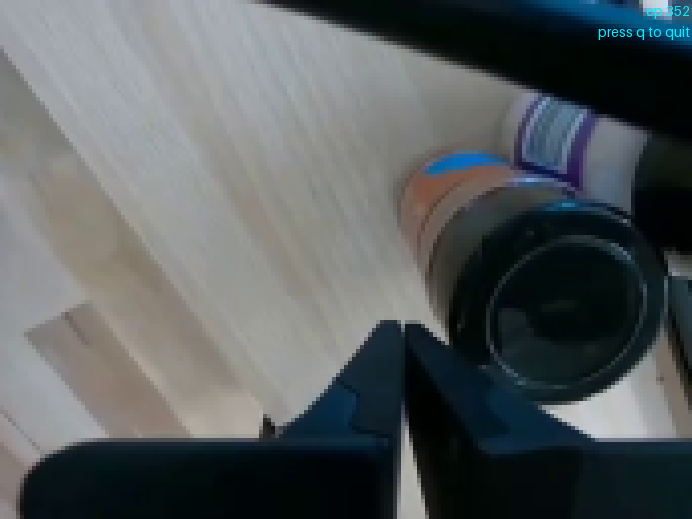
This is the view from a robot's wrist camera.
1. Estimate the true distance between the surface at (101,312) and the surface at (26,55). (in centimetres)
13.1 cm.
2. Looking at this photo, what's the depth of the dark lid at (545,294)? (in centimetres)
8.7 cm.
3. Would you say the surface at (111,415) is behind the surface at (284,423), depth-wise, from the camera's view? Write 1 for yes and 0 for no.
1
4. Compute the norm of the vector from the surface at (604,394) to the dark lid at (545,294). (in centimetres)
23.5 cm.
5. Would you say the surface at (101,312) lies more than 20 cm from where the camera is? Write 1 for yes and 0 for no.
1
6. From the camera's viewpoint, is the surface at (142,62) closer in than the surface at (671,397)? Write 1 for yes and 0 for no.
1
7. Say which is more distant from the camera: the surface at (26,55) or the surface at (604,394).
The surface at (604,394).
